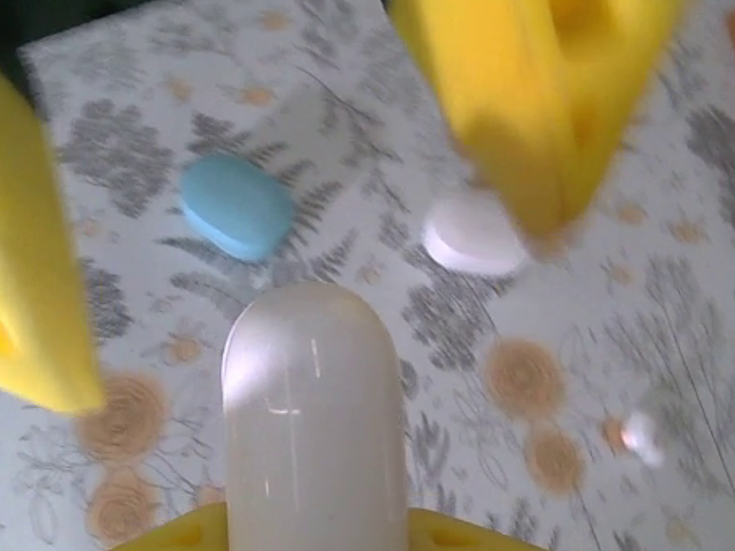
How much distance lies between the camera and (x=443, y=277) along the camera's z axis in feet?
1.11

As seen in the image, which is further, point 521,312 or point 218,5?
point 218,5

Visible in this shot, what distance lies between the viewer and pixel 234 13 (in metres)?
0.39

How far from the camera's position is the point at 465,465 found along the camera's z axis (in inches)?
11.73

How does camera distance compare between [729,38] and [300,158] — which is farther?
[729,38]

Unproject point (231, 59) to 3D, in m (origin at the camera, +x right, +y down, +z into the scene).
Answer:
(-0.080, -0.126, 0.370)

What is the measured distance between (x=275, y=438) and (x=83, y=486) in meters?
0.23

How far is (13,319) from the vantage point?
2.86 inches

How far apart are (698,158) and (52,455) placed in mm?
401

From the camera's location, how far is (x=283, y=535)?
0.07m

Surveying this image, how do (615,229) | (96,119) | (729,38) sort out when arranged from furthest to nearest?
(729,38) → (615,229) → (96,119)

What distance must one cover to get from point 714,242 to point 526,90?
13.92 inches

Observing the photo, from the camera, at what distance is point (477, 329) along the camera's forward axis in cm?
32.9

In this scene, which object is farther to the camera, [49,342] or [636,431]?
[636,431]

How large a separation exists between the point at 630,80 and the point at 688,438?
0.30m

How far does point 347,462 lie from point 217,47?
1.154 feet

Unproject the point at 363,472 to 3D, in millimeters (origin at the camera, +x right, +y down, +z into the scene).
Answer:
(0, 21, 67)

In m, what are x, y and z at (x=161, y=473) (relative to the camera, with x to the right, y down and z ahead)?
(-0.090, 0.086, 0.267)

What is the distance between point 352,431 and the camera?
0.07m

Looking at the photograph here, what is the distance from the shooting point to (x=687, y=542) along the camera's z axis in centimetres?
30.5

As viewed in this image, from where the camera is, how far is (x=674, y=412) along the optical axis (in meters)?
0.33

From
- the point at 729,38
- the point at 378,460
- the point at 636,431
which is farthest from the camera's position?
the point at 729,38

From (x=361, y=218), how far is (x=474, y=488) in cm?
14.7
